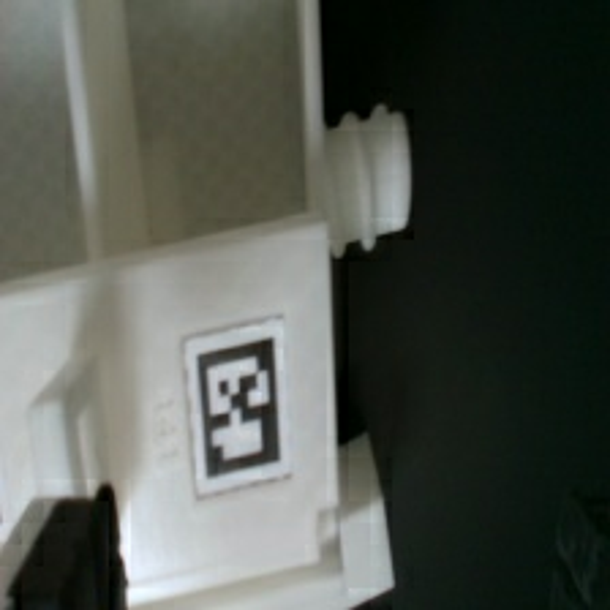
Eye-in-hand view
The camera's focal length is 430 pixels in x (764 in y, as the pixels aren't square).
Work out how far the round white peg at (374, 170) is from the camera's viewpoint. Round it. 0.12 m from the camera.
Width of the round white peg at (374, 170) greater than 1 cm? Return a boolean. true
